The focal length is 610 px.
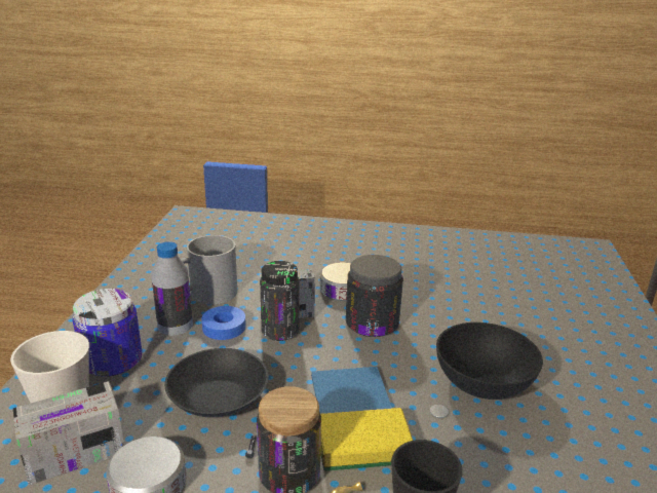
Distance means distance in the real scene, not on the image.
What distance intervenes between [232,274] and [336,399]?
0.323m

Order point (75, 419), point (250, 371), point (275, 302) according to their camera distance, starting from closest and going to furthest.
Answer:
point (75, 419), point (250, 371), point (275, 302)

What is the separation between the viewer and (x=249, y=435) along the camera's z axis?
775 millimetres

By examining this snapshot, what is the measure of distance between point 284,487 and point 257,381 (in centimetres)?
19.1

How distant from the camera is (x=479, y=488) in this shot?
0.710 meters

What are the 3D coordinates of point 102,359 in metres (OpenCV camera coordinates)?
(-0.315, 0.158, 0.852)

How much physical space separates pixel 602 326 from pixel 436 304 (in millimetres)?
273

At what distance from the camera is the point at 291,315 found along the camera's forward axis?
93.9 centimetres

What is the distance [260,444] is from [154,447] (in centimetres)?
13.1

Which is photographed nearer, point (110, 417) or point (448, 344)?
point (110, 417)

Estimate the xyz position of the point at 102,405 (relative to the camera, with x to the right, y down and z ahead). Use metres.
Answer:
(-0.265, 0.186, 0.716)

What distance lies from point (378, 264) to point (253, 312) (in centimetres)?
23.1

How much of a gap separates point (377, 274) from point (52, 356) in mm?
469

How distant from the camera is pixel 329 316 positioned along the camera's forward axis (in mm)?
1025

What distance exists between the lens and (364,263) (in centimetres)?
96.7

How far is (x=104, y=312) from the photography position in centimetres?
83.6

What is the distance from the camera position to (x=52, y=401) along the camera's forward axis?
721 millimetres

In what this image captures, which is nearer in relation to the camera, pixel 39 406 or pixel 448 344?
pixel 39 406

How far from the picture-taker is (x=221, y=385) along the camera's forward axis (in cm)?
85.5

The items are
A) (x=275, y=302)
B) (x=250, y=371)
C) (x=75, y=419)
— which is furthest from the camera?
(x=275, y=302)

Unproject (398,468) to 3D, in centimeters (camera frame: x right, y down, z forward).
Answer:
(7.4, 23.3, 64.2)

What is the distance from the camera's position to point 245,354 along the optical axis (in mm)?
875

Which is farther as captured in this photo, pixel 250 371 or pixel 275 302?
pixel 275 302
